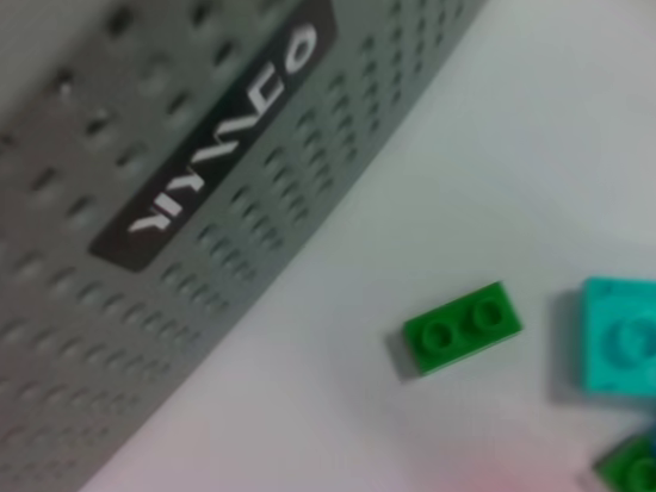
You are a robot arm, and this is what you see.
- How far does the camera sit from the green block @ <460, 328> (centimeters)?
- approx. 20.8 cm
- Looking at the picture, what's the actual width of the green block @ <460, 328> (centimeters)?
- approx. 1.5 cm
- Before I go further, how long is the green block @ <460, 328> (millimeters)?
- approx. 32 mm
